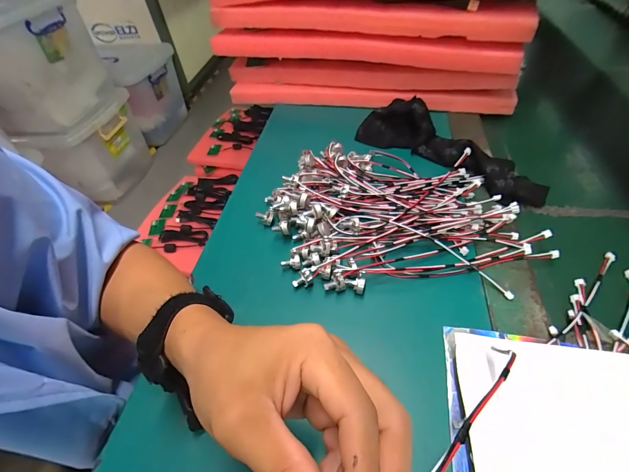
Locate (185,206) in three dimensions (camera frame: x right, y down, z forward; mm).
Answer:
(-420, -95, 1034)

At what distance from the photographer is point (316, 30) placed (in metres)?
0.504

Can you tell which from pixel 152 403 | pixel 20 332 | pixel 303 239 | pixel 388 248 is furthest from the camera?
pixel 303 239

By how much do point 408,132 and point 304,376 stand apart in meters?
0.414

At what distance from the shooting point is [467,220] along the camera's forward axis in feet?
1.133

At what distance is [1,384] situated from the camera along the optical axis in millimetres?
175

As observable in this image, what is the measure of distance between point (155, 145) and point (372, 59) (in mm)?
1747

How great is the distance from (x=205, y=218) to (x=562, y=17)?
3.682ft

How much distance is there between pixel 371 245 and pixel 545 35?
2.852 ft

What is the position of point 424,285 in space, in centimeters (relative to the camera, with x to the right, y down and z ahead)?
(11.3, 5.0, 32.6)

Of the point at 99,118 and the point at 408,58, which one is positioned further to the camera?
the point at 99,118

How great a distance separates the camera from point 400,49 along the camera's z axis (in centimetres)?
47.4

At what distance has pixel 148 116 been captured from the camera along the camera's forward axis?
5.830 feet

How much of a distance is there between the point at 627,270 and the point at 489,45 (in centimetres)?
32.5

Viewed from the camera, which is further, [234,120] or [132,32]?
[132,32]

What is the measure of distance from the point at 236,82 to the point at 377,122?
321 millimetres

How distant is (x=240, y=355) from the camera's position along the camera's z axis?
0.154 m

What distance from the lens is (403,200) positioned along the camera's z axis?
370 millimetres

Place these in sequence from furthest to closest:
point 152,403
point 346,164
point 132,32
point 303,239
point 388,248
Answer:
point 132,32 > point 346,164 > point 303,239 > point 388,248 > point 152,403

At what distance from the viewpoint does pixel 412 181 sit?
390 millimetres

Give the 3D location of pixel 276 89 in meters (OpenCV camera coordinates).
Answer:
(-0.070, -0.275, 0.596)

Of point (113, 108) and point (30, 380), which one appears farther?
point (113, 108)

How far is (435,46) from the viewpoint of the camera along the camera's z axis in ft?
1.515
